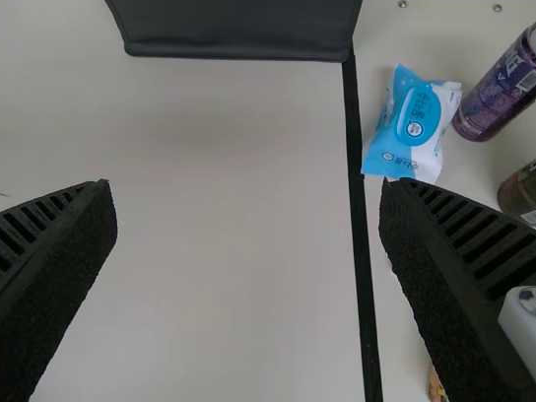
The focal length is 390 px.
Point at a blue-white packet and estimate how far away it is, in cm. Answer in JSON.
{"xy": [420, 106], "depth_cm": 43.3}
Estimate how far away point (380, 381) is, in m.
0.378
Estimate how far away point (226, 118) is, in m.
0.483
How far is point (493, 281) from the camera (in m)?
0.072
